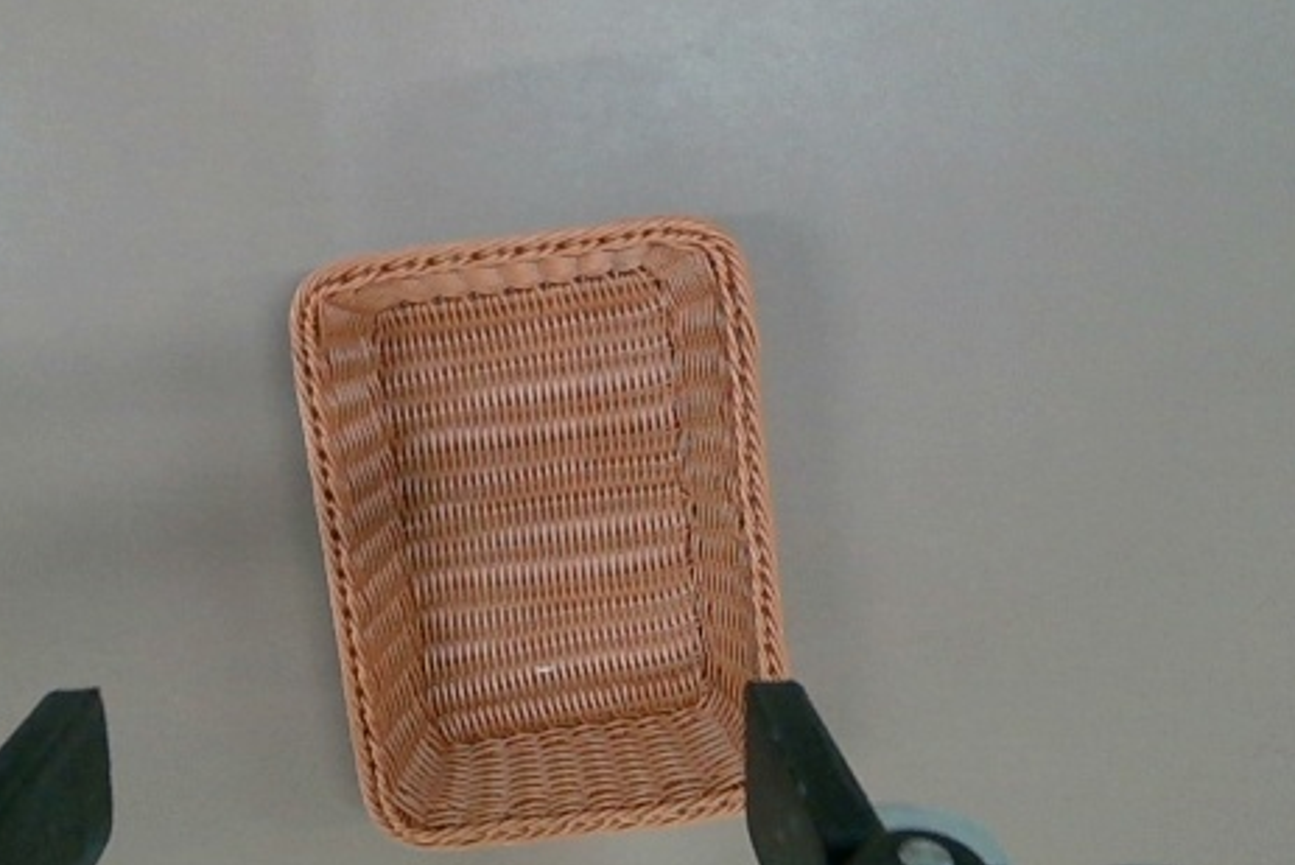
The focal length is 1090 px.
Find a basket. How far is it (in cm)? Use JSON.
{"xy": [532, 410], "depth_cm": 64.0}
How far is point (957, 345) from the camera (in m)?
0.626
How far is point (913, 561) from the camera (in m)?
0.645
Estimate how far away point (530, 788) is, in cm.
64.1
